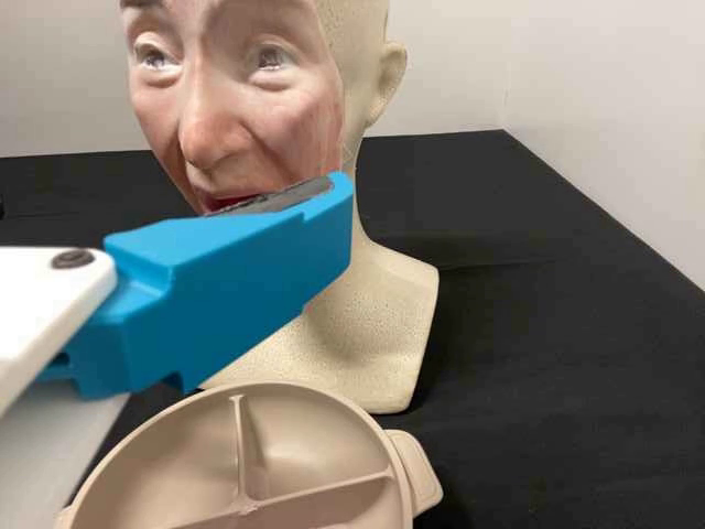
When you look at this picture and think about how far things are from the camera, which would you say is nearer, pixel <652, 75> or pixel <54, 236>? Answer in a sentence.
In the comparison between pixel <652, 75> and pixel <54, 236>, the closer to the camera is pixel <652, 75>.
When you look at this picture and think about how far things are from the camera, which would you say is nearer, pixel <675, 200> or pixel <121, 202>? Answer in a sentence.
In the comparison between pixel <675, 200> and pixel <121, 202>, the closer to the camera is pixel <675, 200>.
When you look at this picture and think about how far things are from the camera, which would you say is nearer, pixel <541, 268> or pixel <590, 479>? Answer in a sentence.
In the comparison between pixel <541, 268> and pixel <590, 479>, the closer to the camera is pixel <590, 479>.
